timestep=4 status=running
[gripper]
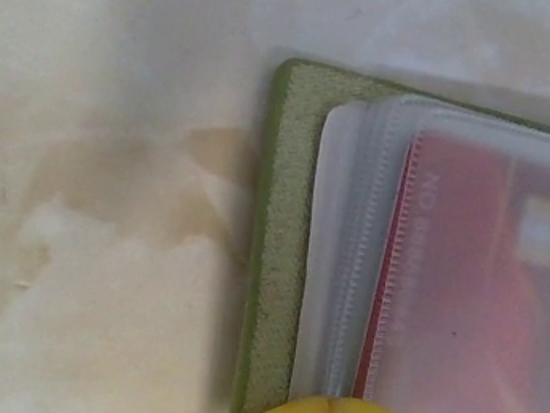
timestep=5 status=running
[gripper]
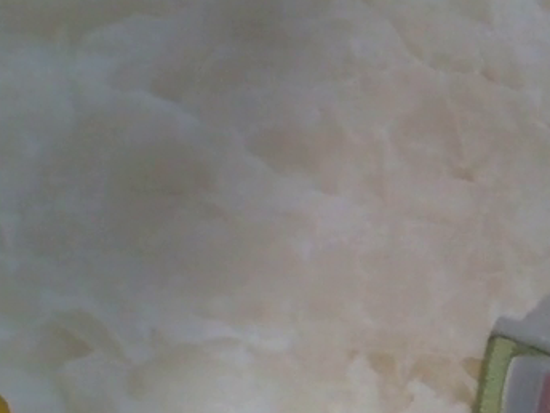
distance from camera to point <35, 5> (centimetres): 19
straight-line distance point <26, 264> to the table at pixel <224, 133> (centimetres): 7
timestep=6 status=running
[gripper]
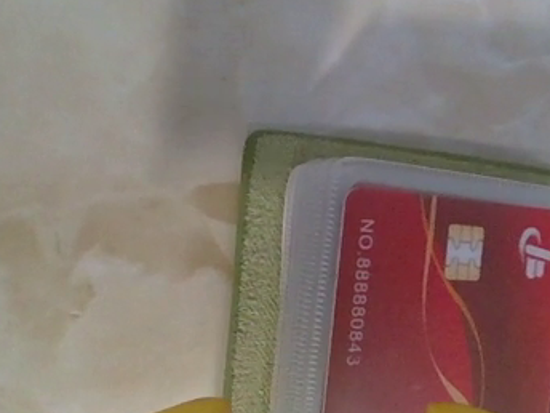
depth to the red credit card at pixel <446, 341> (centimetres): 12
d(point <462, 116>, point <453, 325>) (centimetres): 5
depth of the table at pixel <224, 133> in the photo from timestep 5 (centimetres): 20
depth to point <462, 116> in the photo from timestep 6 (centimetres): 14
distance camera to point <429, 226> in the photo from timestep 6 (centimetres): 12
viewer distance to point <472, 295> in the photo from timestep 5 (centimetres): 22
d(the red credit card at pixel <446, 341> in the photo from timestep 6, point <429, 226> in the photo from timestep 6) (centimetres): 2
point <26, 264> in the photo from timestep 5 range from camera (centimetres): 18
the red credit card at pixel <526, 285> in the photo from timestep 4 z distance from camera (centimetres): 11
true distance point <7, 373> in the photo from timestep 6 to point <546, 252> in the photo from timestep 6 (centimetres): 10
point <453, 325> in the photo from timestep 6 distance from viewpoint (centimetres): 12
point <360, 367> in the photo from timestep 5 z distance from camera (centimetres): 20
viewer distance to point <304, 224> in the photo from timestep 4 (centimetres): 9
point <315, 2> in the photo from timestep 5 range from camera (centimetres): 22
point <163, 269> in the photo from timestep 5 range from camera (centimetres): 19
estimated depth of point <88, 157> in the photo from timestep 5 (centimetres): 19
